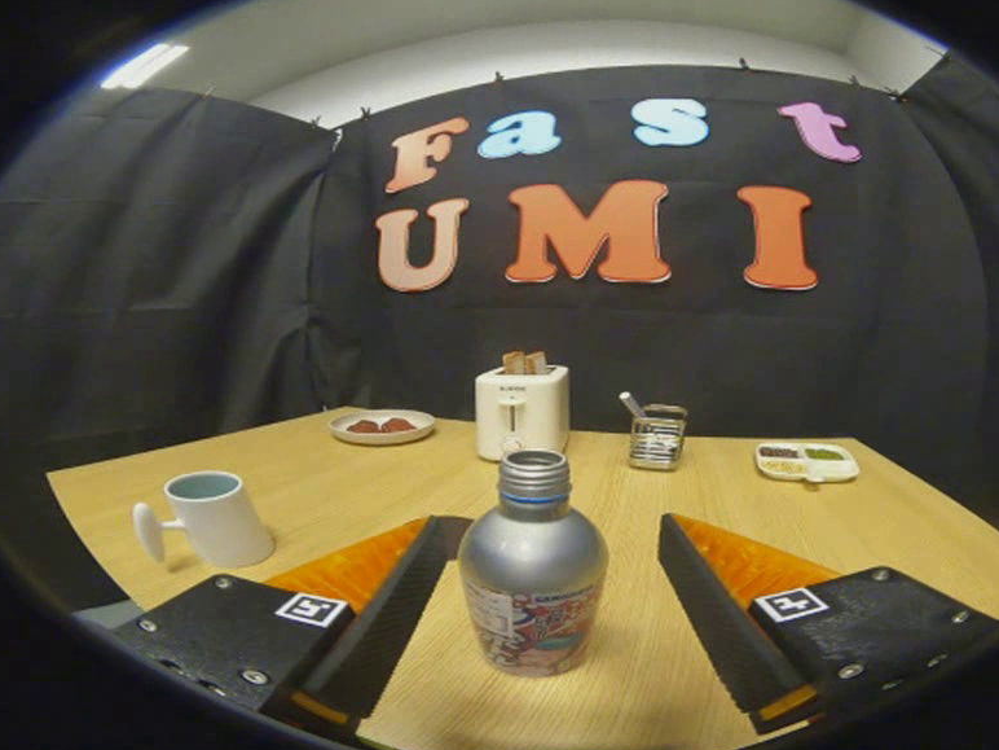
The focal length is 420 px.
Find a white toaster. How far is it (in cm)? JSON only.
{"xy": [520, 411], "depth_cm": 66.1}
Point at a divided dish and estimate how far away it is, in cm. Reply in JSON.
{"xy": [806, 463], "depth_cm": 55.0}
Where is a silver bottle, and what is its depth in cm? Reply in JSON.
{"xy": [532, 587], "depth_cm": 16.1}
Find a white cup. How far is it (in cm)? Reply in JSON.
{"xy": [216, 517], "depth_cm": 25.0}
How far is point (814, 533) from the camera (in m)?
0.359
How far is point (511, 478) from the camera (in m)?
0.174
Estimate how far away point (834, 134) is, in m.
0.674
